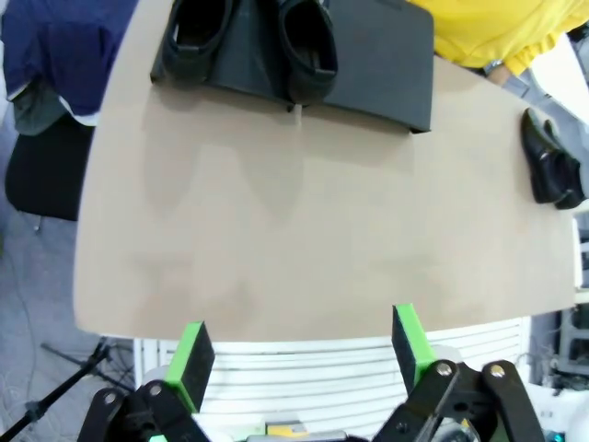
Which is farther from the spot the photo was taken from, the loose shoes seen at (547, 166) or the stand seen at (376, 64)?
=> The loose shoes
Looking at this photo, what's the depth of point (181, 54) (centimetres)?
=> 31.7 cm
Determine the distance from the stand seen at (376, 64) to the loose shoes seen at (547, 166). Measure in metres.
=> 0.525 m
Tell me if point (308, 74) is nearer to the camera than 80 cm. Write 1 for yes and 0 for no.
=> 1
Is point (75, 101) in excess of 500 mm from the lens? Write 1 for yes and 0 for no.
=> 1
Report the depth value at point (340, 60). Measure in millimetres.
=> 472 mm
